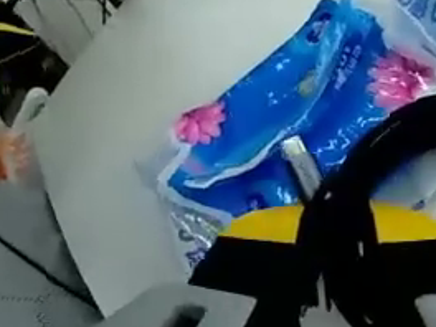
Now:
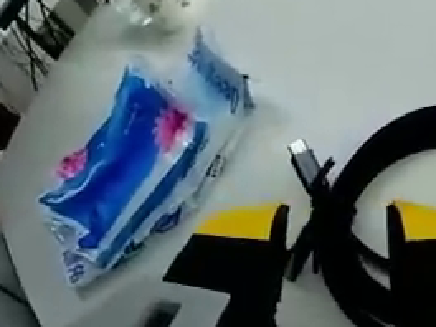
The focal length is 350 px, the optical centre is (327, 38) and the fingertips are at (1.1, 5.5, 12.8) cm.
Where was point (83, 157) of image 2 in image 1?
[220, 106]
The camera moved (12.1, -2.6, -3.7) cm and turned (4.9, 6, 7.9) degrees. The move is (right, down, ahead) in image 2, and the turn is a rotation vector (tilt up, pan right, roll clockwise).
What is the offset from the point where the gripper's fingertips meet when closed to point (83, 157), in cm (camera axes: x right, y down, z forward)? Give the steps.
In image 1: (220, 106)
Lens distortion: too large to triangulate
Depth by eye ≈ 22.0 cm
Right of the camera ≈ -19.7 cm
Down from the camera ≈ 9.6 cm
Offset = (right, down, depth) − fingertips = (-19.7, 9.6, 22.0) − (1.1, 5.5, 12.8) = (-20.8, 4.1, 9.2) cm
Between the fingers? no
